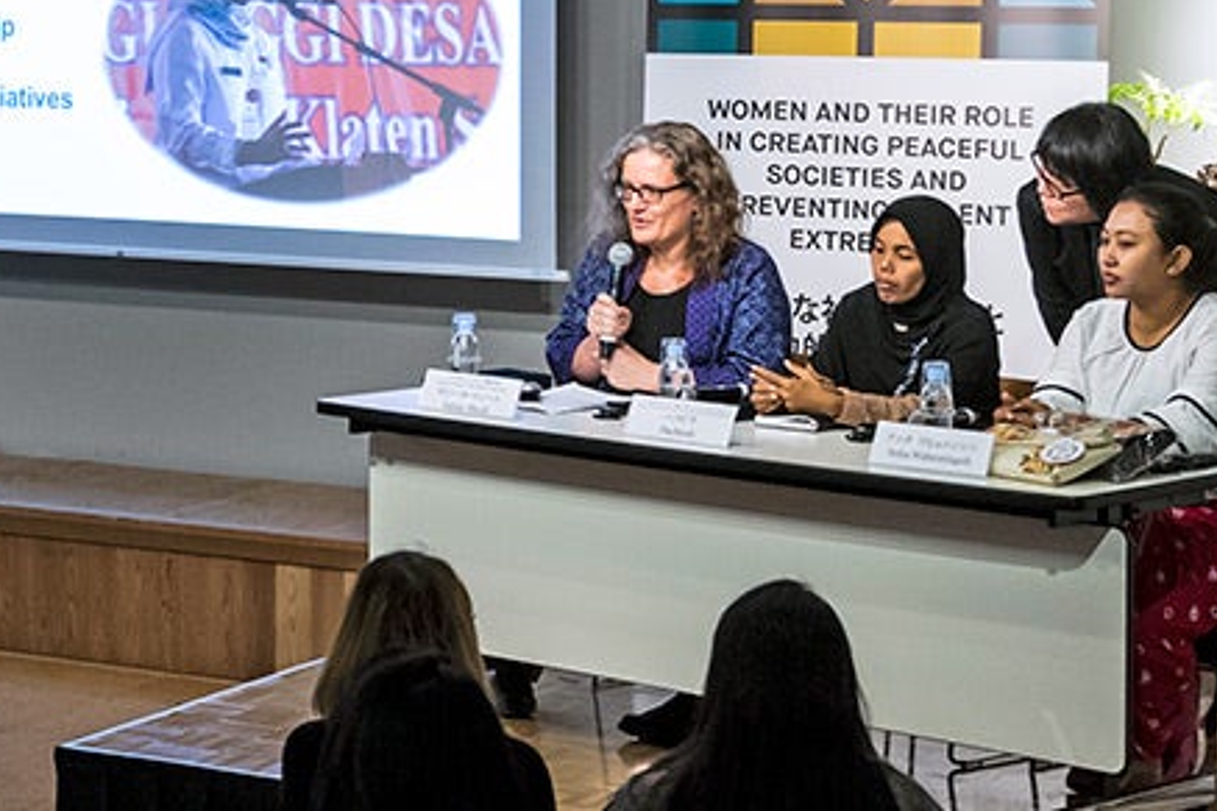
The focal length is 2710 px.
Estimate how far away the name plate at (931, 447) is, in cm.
442.2
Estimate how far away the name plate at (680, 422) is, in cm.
473.8
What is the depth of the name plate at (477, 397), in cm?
509.8
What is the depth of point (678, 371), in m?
4.938
